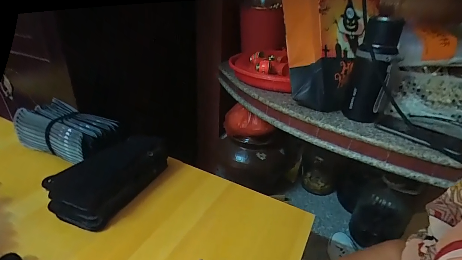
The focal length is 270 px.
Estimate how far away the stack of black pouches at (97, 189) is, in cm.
48.3
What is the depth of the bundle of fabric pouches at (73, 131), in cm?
56.5
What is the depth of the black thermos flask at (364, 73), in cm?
57.8
